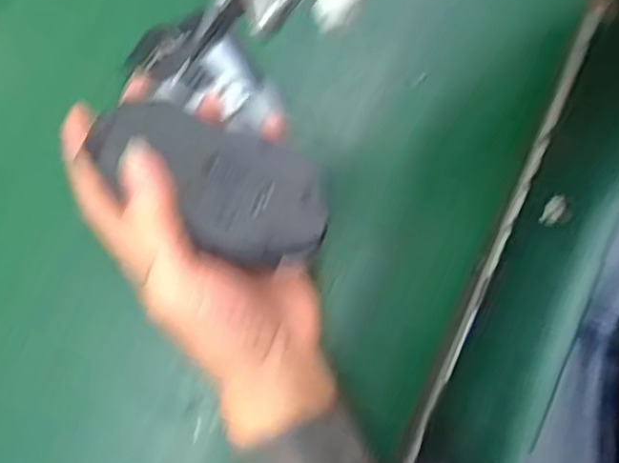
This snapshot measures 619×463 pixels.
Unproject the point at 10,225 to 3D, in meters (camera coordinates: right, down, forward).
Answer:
(-0.198, -0.003, 0.398)

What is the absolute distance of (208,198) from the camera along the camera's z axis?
26.8cm

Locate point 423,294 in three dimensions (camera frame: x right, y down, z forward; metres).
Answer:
(0.075, 0.041, 0.452)

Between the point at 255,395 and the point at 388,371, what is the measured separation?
18.4 cm

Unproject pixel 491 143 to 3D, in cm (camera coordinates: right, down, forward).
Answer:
(11.4, -5.8, 42.6)

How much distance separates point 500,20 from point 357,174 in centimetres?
12.9

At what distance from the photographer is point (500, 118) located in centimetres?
41.7

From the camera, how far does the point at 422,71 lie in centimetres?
40.7

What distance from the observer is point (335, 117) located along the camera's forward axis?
426mm

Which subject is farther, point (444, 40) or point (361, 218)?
point (361, 218)

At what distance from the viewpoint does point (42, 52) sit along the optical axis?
15.90 inches

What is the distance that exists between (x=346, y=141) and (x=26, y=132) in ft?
0.715

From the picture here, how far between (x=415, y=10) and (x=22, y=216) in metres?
0.282

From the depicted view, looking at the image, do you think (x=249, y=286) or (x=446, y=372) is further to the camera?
(x=446, y=372)

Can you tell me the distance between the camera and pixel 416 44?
395mm

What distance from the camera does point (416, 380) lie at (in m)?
0.443

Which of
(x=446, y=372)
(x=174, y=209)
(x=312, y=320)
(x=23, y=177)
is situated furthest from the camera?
(x=23, y=177)

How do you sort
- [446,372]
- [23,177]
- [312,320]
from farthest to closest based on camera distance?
[23,177]
[446,372]
[312,320]

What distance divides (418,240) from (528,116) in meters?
0.105

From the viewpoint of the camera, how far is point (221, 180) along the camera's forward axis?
0.914 feet

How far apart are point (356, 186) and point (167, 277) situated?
0.223 metres

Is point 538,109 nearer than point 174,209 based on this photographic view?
No

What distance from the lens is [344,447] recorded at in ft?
0.971
